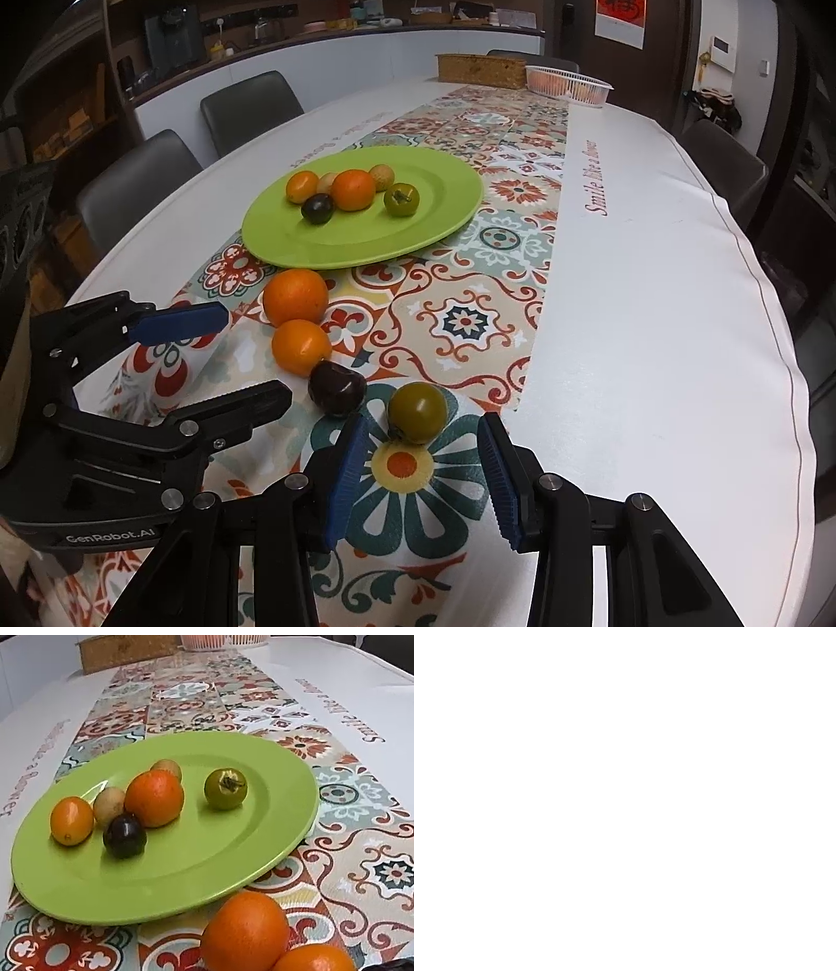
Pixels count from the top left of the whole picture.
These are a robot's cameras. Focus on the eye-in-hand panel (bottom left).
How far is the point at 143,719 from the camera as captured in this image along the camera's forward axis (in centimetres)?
47.4

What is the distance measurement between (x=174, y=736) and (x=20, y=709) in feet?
2.06

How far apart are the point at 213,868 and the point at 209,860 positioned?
0.02m

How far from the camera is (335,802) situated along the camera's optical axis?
25.5cm

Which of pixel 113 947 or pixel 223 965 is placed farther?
pixel 113 947

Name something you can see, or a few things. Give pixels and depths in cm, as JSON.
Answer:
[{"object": "green plate", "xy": [250, 854], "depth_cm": 19.4}, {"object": "wicker box", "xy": [128, 646], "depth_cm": 89.9}]

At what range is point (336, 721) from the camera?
0.39 metres

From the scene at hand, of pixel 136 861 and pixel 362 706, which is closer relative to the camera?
pixel 136 861

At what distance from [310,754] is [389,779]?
0.08 m

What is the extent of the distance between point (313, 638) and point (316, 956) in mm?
1126

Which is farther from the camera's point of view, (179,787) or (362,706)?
(362,706)

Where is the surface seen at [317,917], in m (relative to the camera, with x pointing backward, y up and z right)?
(-0.171, -0.057, 0.055)

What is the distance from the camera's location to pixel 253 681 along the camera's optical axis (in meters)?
0.57

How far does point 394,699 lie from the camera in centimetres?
47.2

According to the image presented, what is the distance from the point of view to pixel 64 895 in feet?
0.63

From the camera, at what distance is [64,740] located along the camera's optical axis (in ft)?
1.55

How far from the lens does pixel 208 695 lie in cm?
52.4

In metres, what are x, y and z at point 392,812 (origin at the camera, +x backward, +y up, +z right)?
(-0.239, -0.002, 0.131)
